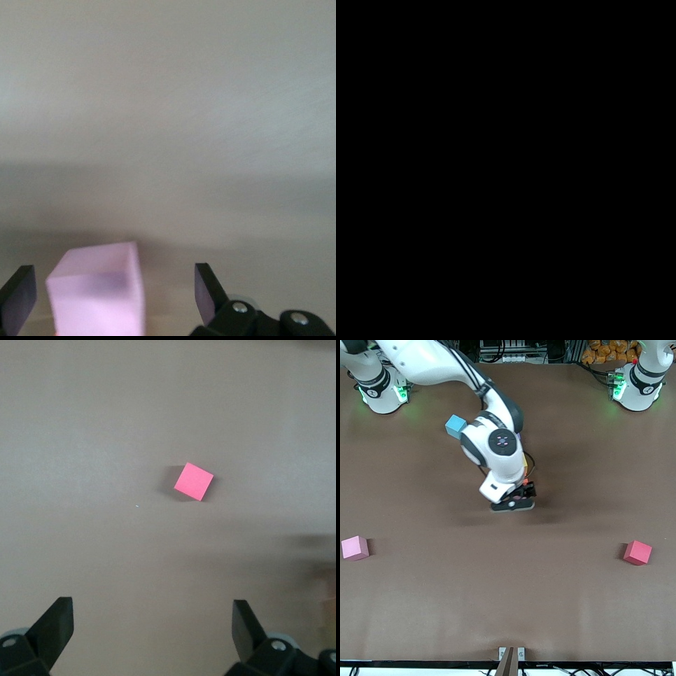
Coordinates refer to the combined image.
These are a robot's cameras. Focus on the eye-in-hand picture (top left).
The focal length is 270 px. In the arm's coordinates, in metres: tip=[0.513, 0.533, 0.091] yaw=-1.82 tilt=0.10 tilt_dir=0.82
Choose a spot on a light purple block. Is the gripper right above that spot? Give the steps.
Light purple block: pixel (95, 291)
Spot straight below the gripper: (119, 258)
Gap right in the picture: about -0.013 m
Gap up in the picture: about -0.017 m
Picture right, in the arm's axes = (cos(yaw), sin(yaw)) = (cos(-1.82), sin(-1.82)) = (-0.247, -0.969)
Picture up, in the arm's axes = (-sin(yaw), cos(yaw)) = (0.969, -0.247)
Move = gap right * picture right + gap up * picture up = -0.013 * (-0.247, -0.969) + (-0.017) * (0.969, -0.247) = (-0.013, 0.017) m
Goal = tip + move = (0.513, 0.533) + (-0.013, 0.017) = (0.500, 0.550) m
Length of the move = sqrt((-0.013)^2 + 0.017^2) = 0.021 m
Lined up (within 0.02 m)? 0.021 >= 0.02, so no
